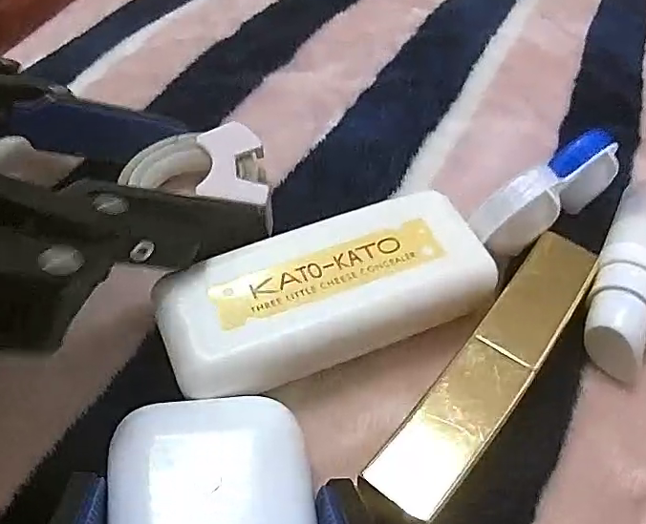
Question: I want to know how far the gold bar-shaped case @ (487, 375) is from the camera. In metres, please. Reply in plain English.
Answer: The camera is separated from the gold bar-shaped case @ (487, 375) by 0.125 metres.

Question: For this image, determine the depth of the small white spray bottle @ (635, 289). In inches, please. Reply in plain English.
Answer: Looking through the camera, the small white spray bottle @ (635, 289) is about 5.4 inches away.

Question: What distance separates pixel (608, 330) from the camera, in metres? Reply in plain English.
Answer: Pixel (608, 330) has a depth from the camera of 0.134 metres.

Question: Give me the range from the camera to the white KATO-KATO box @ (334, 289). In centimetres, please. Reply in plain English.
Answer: The distance between the lens and the white KATO-KATO box @ (334, 289) is 13.6 centimetres.

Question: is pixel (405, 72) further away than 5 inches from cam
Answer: yes

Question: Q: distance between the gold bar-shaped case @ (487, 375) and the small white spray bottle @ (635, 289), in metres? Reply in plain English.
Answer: From the gold bar-shaped case @ (487, 375) to the small white spray bottle @ (635, 289) it is 0.050 metres.

